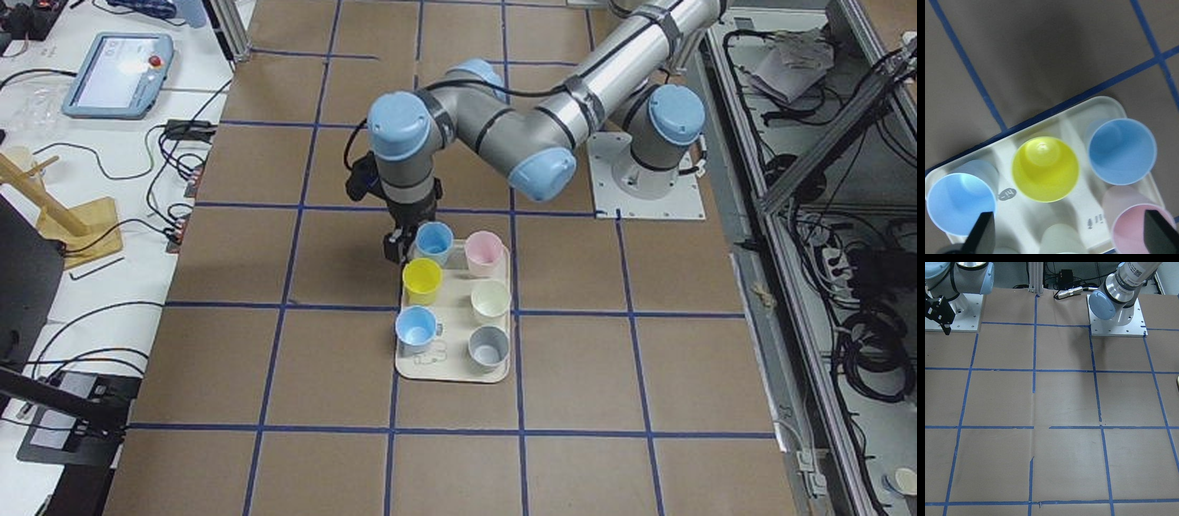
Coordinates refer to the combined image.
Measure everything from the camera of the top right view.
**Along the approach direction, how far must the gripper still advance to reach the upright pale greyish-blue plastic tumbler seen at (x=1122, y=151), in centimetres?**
16.1 centimetres

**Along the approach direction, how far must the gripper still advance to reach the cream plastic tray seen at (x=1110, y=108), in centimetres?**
19.0 centimetres

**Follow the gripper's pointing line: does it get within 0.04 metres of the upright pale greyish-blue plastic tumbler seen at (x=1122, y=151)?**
no

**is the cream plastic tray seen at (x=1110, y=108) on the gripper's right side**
yes

